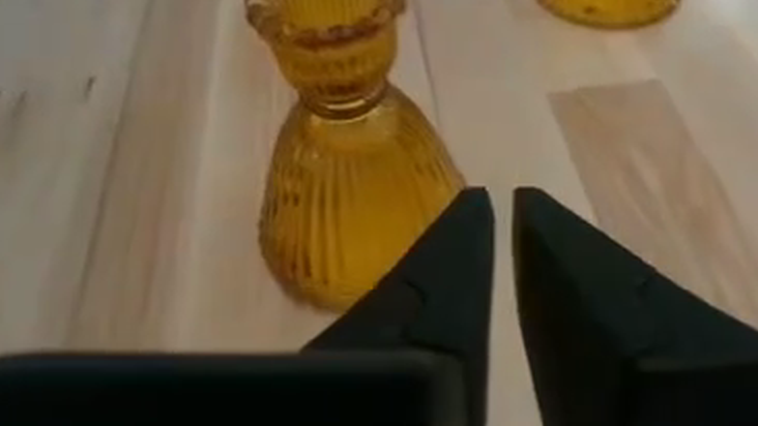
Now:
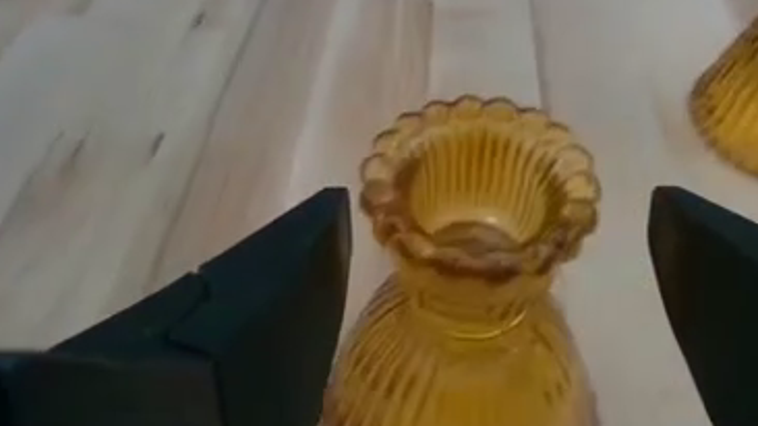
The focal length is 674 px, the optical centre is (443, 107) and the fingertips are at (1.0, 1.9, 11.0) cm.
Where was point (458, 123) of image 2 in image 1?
out of view
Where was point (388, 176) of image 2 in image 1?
[265, 2]
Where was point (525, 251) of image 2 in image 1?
[362, 23]
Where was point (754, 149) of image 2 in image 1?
[579, 5]
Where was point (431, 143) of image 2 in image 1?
out of view
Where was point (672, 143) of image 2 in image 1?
[517, 13]
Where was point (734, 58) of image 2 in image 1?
out of view
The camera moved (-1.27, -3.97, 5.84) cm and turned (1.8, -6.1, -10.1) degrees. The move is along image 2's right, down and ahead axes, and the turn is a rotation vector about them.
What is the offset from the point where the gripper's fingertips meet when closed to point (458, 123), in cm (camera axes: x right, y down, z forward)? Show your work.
Match in image 1: out of view, so can't triangulate
Depth ≈ 11.9 cm
Right of the camera = (x - centre x) × depth / focal length = (458 - 443) × 11.9 / 674 = 0.3 cm
Down from the camera = (y - centre y) × depth / focal length = (123 - 107) × 11.9 / 674 = 0.3 cm
Offset = (right, down, depth) - fingertips = (0.3, 0.3, 11.9) - (1.0, 1.9, 11.0) = (-0.7, -1.6, 0.9) cm
If I closed now, would that point be between the fingertips? maybe
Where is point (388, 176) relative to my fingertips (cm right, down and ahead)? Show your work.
Match in image 1: (265, 2)
Lens distortion: small
With the camera's turn undone = (265, 2) rotated by (-1.8, 6.1, 10.1) degrees = (359, 3)
Shift in y = 3 - 176 = -173 px
Pixels from centre = 3 - 107 = -104 px
Depth = (focal length × move down - pixels from centre × move ahead) / shift = (674 × (-3.97) - (-104) × 5.84) / (-173) = (-2675.78 - (-607.36)) / (-173) = -2068.42 / (-173) = 12.0 cm
Right of the camera = (x - centre x) × depth / focal length = (388 - 443) × 12.0 / 674 = -1.0 cm
Down from the camera = (y - centre y) × depth / focal length = (176 - 107) × 12.0 / 674 = 1.2 cm
Offset = (right, down, depth) - fingertips = (-1.0, 1.2, 12.0) - (1.0, 1.9, 11.0) = (-2.0, -0.7, 1.0) cm
If I closed now, would that point be between the fingertips? maybe
